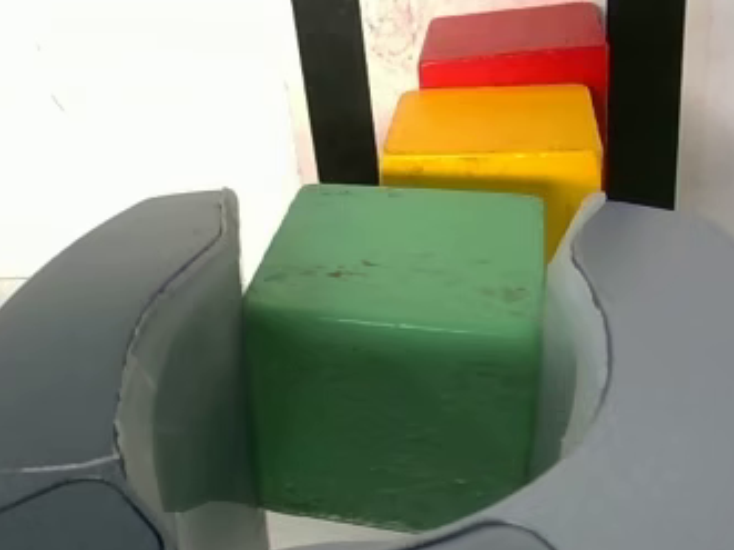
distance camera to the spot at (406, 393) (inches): 4.6
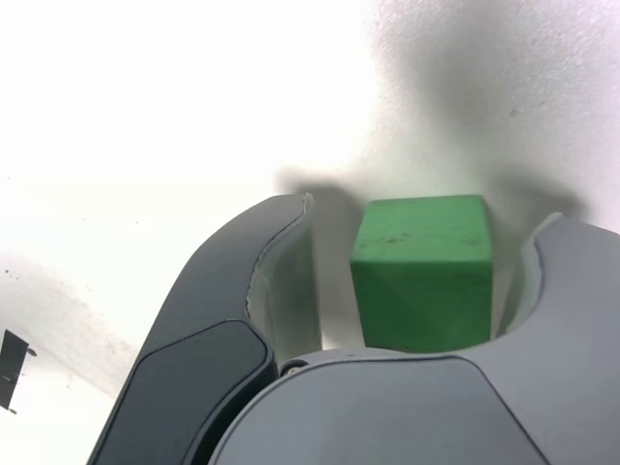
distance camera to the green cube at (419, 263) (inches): 4.5
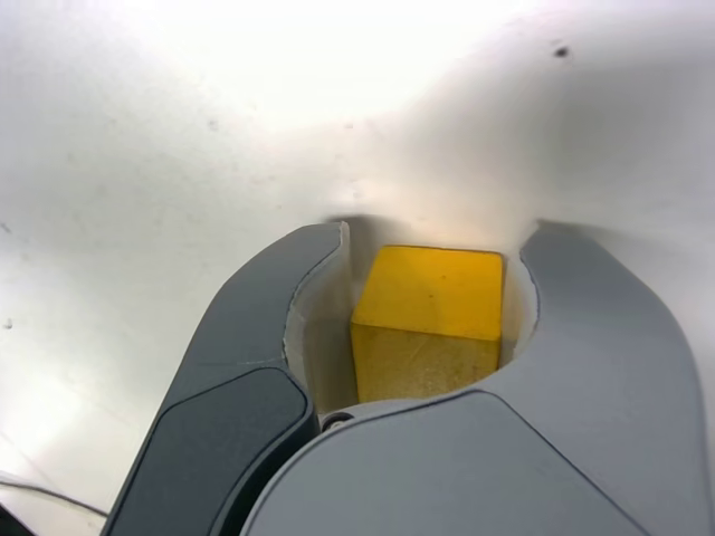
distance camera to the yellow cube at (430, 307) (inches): 4.8
